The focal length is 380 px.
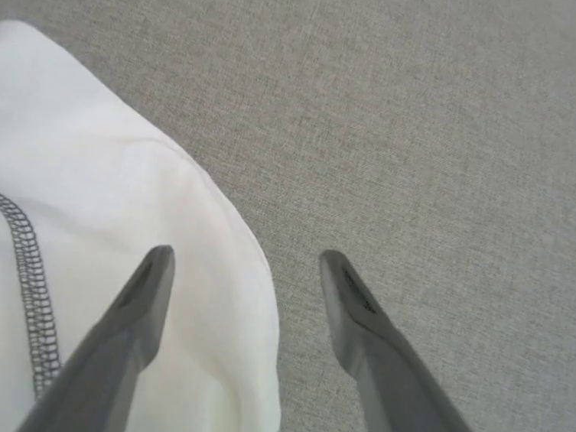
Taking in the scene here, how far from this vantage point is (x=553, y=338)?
18.0cm

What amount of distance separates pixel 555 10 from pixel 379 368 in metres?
0.262

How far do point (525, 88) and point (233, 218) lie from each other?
173 millimetres

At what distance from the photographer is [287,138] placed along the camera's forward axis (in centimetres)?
15.7

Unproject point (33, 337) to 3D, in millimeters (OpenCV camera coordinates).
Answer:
(-83, 40, 112)

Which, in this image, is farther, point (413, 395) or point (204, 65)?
point (204, 65)

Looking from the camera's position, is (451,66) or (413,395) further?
(451,66)

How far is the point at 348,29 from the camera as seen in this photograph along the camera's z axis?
0.180 metres

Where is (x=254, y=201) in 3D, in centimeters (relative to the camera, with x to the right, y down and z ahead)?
(-1.3, -0.6, 14.7)

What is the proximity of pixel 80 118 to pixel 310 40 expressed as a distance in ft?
0.344

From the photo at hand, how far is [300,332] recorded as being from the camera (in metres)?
0.142

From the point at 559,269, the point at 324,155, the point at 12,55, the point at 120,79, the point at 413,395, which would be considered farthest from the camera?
the point at 559,269

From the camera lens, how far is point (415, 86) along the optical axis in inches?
7.27

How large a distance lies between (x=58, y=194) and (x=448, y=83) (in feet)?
0.588

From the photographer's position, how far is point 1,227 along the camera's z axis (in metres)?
0.116

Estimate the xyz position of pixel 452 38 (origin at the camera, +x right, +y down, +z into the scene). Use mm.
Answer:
(81, -89, 201)

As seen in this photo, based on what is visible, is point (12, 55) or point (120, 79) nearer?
point (12, 55)

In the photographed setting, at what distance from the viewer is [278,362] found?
0.138 meters

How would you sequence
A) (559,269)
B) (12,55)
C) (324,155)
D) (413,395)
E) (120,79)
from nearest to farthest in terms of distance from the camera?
(413,395)
(12,55)
(120,79)
(324,155)
(559,269)

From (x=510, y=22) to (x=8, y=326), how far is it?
0.906ft

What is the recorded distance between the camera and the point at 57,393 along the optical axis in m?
0.058

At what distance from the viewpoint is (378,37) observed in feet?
0.606

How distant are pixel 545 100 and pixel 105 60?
8.47 inches
